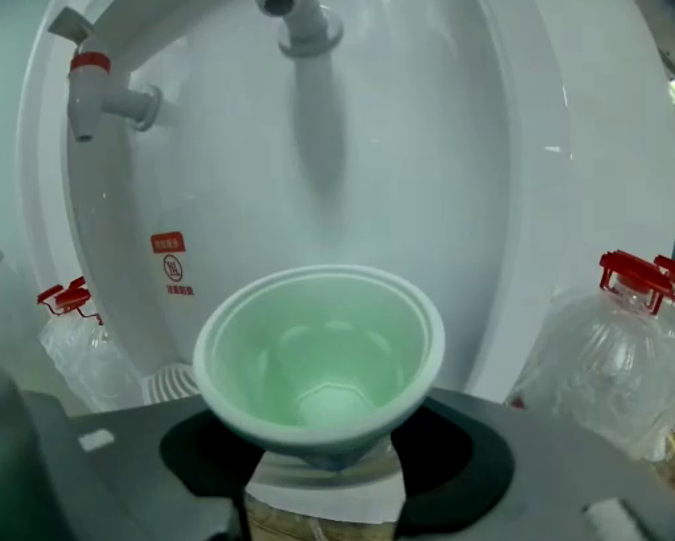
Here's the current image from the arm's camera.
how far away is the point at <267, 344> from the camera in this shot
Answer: From the viewpoint of this photo, the point at <267, 344> is 89 mm away.
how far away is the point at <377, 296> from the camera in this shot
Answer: From the viewpoint of this photo, the point at <377, 296> is 86 mm away.
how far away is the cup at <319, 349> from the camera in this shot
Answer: From the viewpoint of this photo, the cup at <319, 349> is 96 mm away.
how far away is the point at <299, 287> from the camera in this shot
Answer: From the viewpoint of this photo, the point at <299, 287> is 93 mm away.
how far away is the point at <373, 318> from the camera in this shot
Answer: From the viewpoint of this photo, the point at <373, 318> is 89 mm away.
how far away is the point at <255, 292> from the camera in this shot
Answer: From the viewpoint of this photo, the point at <255, 292> is 87 mm away.
